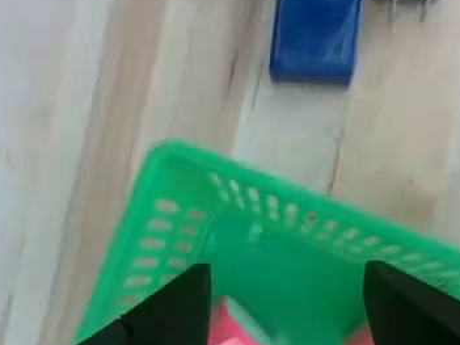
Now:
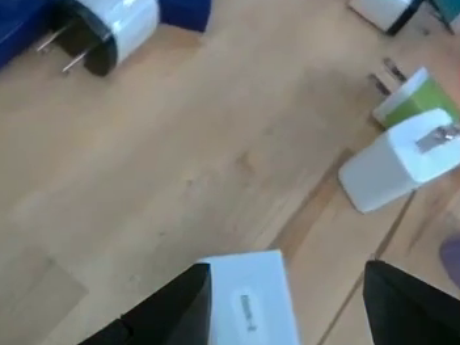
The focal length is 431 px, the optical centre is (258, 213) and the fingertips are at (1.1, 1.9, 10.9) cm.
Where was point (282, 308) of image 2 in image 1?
out of view
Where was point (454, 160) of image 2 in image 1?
out of view
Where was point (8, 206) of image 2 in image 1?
[440, 162]
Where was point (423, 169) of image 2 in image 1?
out of view
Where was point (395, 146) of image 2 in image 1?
out of view
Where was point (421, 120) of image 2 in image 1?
out of view
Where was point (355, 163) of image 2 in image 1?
out of view
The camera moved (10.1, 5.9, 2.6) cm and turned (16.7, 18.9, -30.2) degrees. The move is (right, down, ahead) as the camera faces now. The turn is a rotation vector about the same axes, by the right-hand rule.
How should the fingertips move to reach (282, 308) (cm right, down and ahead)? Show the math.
Match in image 1: out of view, so can't triangulate
Depth ≈ 17.0 cm
Right of the camera = (x − centre x) × depth ÷ focal length = (282 − 258) × 17.0 ÷ 431 = 0.9 cm
Down from the camera = (y − centre y) × depth ÷ focal length = (308 − 213) × 17.0 ÷ 431 = 3.7 cm
From the fingertips = (right, down, depth) − fingertips = (0.9, 3.7, 17.0) − (1.1, 1.9, 10.9) = (-0.2, 1.8, 6.1) cm
Between the fingers? no
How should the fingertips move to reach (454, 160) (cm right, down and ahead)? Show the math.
Match in image 1: out of view, so can't triangulate
Depth ≈ 18.5 cm
Right of the camera = (x − centre x) × depth ÷ focal length = (454 − 258) × 18.5 ÷ 431 = 8.4 cm
Down from the camera = (y − centre y) × depth ÷ focal length = (160 − 213) × 18.5 ÷ 431 = -2.3 cm
From the fingertips = (right, down, depth) − fingertips = (8.4, -2.3, 18.5) − (1.1, 1.9, 10.9) = (7.3, -4.2, 7.6) cm
Between the fingers? no
